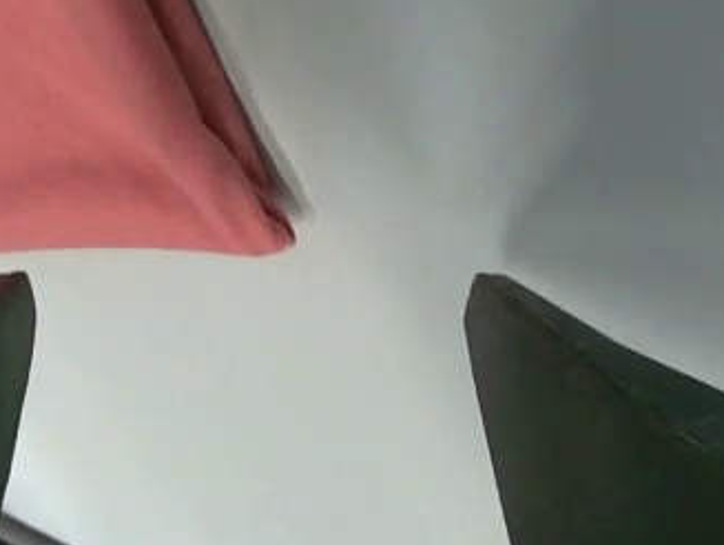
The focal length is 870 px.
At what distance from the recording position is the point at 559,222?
157 millimetres

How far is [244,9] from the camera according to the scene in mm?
164

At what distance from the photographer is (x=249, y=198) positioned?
0.185 m

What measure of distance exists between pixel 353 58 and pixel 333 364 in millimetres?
79

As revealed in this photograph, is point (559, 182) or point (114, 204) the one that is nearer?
point (559, 182)

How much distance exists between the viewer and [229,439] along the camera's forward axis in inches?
9.78

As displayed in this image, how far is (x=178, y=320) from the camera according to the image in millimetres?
229

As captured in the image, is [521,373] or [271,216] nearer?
[521,373]

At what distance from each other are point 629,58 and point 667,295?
4.3cm

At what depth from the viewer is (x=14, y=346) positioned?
12.1 cm

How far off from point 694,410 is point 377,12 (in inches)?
3.63

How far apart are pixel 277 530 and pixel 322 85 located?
15.1 centimetres

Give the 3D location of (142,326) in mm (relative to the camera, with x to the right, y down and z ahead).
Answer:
(-64, 17, 240)

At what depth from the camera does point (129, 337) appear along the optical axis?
0.811 feet

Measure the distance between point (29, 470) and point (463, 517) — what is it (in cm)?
21.4

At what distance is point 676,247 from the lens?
0.490 ft

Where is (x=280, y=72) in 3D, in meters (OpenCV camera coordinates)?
(-0.017, -0.039, 0.169)

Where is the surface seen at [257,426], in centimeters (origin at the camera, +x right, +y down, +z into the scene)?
(-3.0, 4.4, 23.7)

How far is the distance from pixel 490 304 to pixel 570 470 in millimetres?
37

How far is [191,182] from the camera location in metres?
0.186
